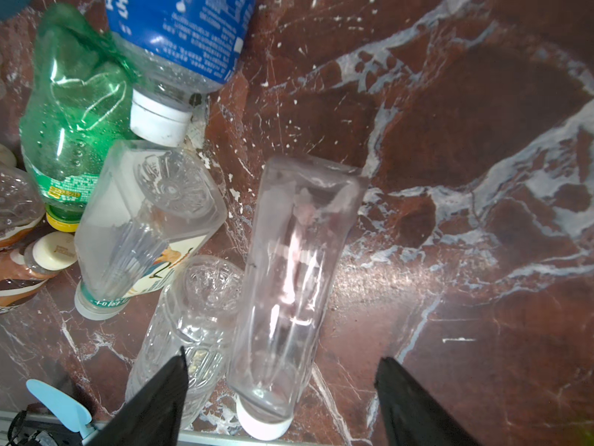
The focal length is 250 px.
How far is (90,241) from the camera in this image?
141mm

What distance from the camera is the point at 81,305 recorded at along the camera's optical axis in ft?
0.625

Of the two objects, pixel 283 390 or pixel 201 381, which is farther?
pixel 201 381

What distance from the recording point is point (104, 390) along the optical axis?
0.284 m

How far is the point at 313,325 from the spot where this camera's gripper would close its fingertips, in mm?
26

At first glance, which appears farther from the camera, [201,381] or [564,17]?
[201,381]

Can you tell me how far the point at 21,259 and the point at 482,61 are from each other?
365 millimetres

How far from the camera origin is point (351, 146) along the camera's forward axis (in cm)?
15.0

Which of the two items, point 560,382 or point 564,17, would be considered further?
point 560,382

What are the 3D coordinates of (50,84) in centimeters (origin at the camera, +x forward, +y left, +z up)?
(11.9, 12.6, 6.6)

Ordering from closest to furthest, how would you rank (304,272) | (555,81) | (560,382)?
(304,272), (555,81), (560,382)

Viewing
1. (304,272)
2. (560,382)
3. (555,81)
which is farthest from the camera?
(560,382)

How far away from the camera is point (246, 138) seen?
0.544 ft

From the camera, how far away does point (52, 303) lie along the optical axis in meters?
0.275

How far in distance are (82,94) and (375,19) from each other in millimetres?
156

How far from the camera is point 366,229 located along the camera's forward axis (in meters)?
0.158

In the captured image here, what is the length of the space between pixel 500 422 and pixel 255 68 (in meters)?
0.253

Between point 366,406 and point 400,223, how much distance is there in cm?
13.0

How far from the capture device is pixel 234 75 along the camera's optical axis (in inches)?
6.24

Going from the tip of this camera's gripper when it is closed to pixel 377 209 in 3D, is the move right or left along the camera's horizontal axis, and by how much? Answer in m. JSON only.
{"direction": "right", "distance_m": 0.055}

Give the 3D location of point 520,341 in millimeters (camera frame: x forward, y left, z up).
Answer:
(149, -124, -62)

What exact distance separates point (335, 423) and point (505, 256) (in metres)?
0.163

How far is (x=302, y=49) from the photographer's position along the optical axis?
0.145 m

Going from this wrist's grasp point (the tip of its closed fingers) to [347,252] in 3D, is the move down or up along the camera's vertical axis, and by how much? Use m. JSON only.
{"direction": "up", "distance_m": 0.034}

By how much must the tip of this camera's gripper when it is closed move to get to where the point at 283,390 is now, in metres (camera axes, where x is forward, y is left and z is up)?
(0.026, -0.001, -0.023)

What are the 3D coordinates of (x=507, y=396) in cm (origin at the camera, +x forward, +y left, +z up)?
(15.8, -12.4, -9.7)

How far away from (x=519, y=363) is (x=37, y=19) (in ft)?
1.348
